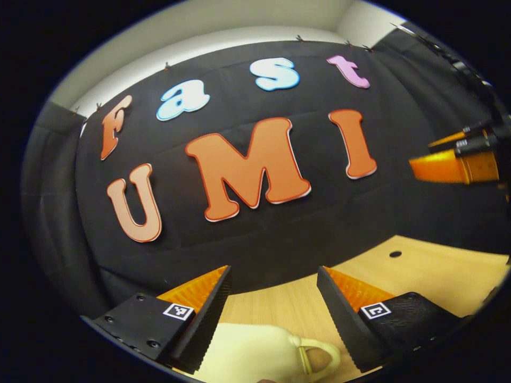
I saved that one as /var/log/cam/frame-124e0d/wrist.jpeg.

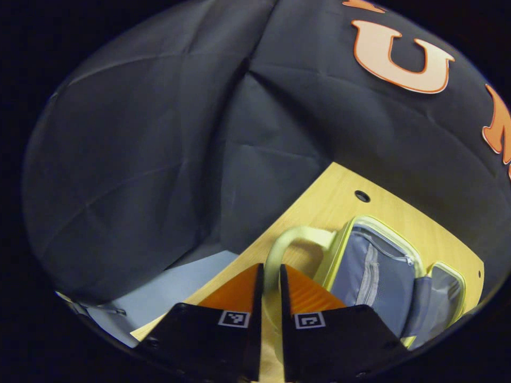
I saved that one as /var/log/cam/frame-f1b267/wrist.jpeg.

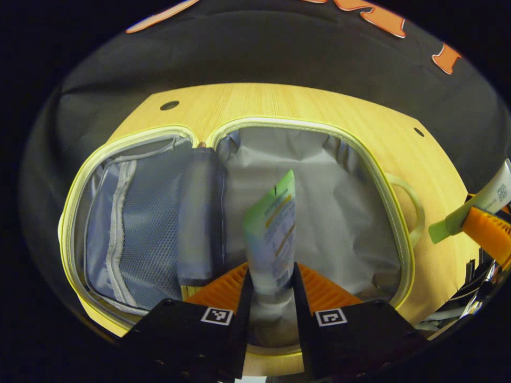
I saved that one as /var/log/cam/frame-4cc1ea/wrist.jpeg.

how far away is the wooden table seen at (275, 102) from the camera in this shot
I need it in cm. 42.0 centimeters
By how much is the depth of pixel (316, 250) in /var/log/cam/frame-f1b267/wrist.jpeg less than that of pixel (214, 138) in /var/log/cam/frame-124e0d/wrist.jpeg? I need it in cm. 26.7 centimeters
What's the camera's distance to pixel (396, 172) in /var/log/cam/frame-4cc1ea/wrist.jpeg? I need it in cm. 31.2 centimeters
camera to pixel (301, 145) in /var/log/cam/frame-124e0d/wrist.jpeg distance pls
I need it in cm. 51.1 centimeters
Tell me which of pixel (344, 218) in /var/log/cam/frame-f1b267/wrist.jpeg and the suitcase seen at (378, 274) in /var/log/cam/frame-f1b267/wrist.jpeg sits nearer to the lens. the suitcase seen at (378, 274) in /var/log/cam/frame-f1b267/wrist.jpeg
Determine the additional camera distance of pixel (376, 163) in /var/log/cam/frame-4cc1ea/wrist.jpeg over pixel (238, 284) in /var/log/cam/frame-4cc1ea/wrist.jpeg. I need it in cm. 9.8 centimeters
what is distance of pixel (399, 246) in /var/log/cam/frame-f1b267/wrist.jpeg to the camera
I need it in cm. 22.6 centimeters
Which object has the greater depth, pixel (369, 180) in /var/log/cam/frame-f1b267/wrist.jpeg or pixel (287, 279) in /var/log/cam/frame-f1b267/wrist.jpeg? pixel (369, 180) in /var/log/cam/frame-f1b267/wrist.jpeg
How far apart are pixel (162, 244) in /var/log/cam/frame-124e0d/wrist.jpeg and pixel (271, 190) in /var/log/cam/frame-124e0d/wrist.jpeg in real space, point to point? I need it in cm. 46.5 centimeters
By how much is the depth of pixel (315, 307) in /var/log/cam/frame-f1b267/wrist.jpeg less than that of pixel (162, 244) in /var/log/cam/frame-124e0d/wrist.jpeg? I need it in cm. 47.3 centimeters
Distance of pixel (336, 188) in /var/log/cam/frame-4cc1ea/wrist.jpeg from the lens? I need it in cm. 23.9 centimeters
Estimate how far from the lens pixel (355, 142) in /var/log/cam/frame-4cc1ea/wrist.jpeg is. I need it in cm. 22.5 centimeters
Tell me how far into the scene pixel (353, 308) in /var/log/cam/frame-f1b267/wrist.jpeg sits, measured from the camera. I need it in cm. 6.0 centimeters
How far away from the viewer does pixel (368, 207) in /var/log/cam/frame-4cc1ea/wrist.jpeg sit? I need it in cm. 20.1 centimeters
